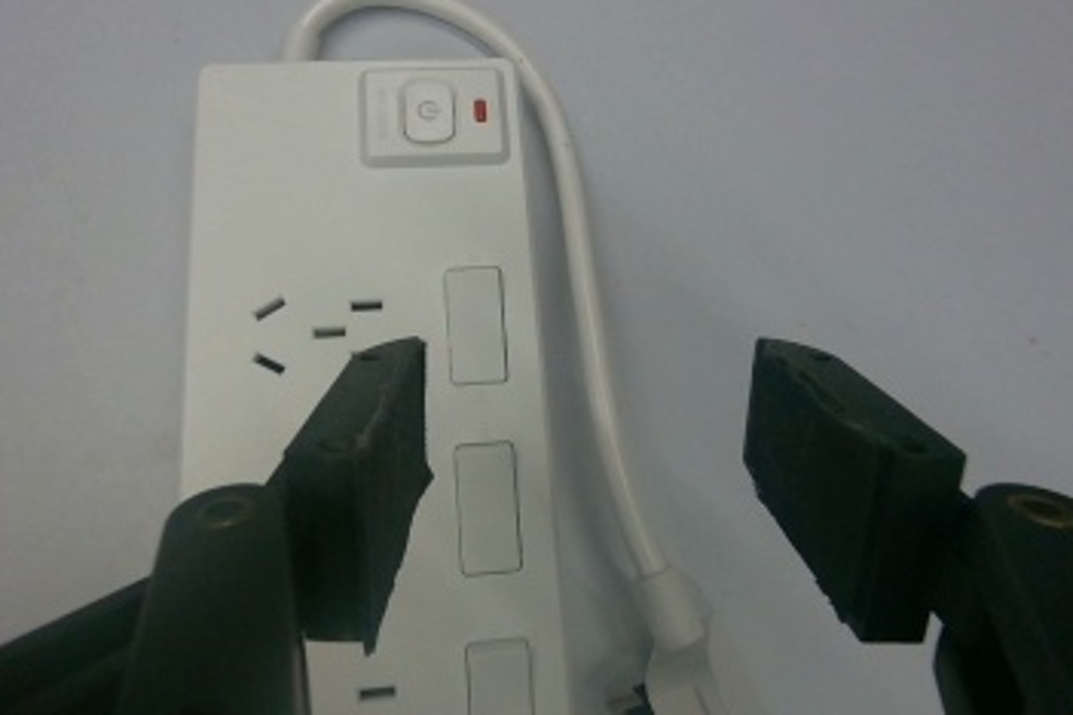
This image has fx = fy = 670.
Prompt: Looking at the picture, what's the actual width of the power button at [426, 96]? Answer in inches.
Response: I'd estimate 0.5 in.

Prompt: Which is closer to where the photo was taken from, the switch at [499, 670] or the power strip?
Response: The switch is the nearer one.

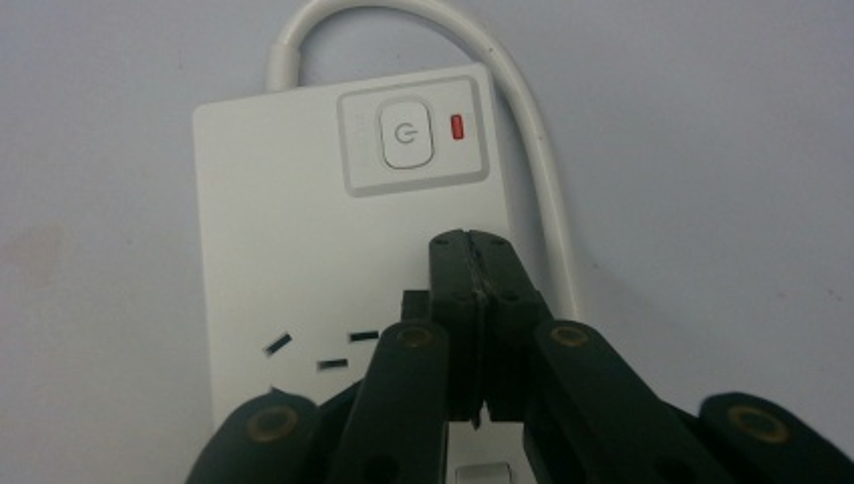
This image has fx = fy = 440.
Prompt: Looking at the picture, what's the actual width of the switch at [403, 115]? Answer in inches.
Response: I'd estimate 0.5 in.

